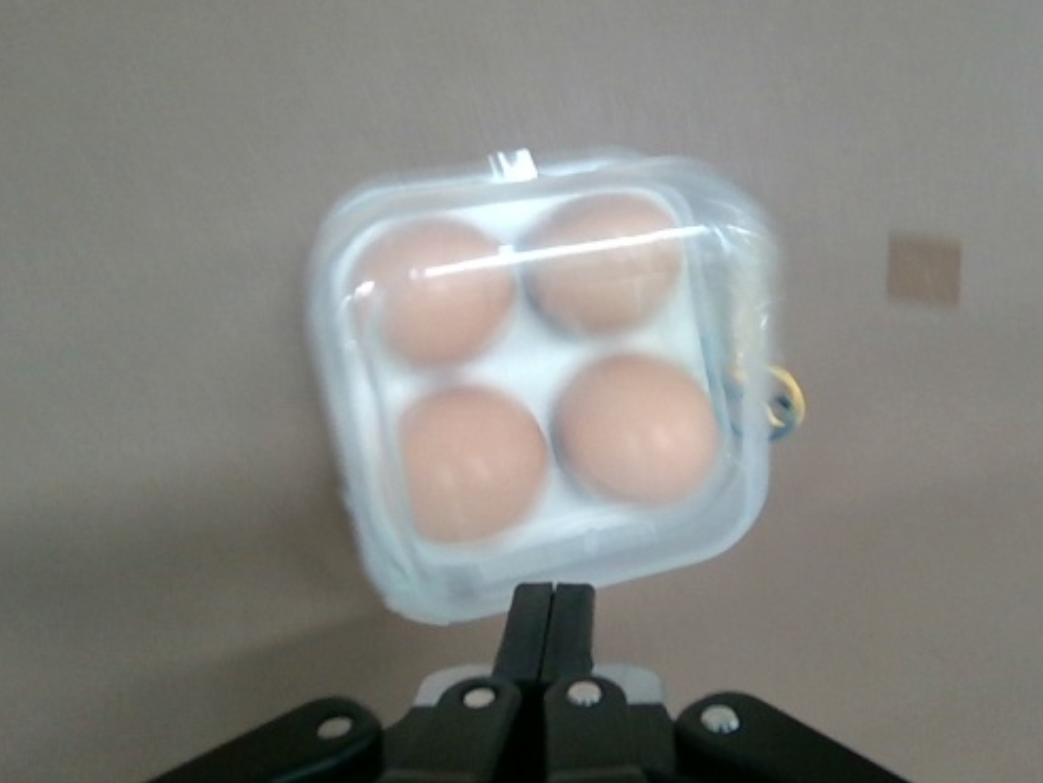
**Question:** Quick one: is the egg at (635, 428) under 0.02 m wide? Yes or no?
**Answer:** No.

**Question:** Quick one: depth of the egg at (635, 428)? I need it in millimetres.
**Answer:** 210

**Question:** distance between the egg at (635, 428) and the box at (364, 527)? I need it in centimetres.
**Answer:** 7.5

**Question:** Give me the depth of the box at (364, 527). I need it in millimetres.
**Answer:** 213

